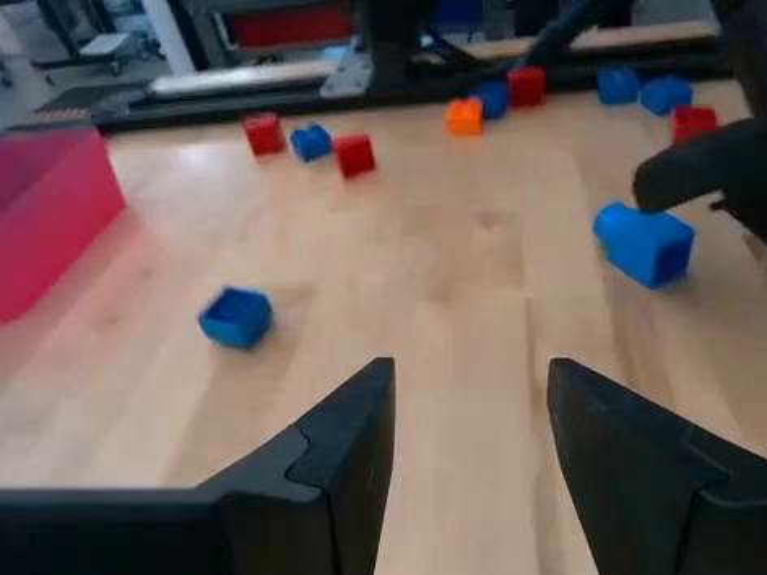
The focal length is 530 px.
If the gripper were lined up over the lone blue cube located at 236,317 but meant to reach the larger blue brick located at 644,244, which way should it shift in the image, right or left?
right
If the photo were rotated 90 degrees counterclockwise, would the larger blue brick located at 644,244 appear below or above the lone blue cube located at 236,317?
above
